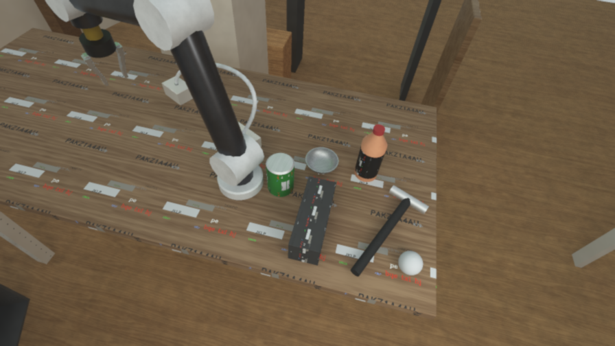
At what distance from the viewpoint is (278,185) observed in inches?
34.02

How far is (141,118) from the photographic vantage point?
1.076 meters

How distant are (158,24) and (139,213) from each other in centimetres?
49.6

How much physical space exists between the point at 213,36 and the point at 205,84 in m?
1.033

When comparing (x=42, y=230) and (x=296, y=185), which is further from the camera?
(x=42, y=230)

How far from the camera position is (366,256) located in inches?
31.12

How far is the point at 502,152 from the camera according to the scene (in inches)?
91.54

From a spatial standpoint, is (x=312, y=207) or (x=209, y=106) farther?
(x=312, y=207)

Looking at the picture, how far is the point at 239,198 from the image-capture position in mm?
890

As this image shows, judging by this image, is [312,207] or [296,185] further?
[296,185]

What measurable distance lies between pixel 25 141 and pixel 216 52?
91.1cm

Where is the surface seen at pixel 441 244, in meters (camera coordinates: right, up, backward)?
(0.756, -0.402, -1.849)

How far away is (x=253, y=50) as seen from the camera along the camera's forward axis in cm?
180.4

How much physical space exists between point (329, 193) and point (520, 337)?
4.635ft

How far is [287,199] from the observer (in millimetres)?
910

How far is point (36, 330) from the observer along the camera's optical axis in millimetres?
1473

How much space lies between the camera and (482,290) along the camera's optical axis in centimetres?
169.7

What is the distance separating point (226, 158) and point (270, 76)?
568mm

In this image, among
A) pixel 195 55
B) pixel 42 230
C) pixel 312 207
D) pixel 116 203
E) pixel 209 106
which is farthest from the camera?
pixel 42 230

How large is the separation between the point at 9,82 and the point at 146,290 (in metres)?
1.040

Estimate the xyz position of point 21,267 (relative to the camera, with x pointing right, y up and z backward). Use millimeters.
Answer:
(-1439, -475, -1644)

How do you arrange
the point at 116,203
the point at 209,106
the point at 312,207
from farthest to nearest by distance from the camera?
the point at 116,203
the point at 312,207
the point at 209,106

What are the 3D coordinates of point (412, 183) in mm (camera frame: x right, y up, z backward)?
(312, -32, -968)
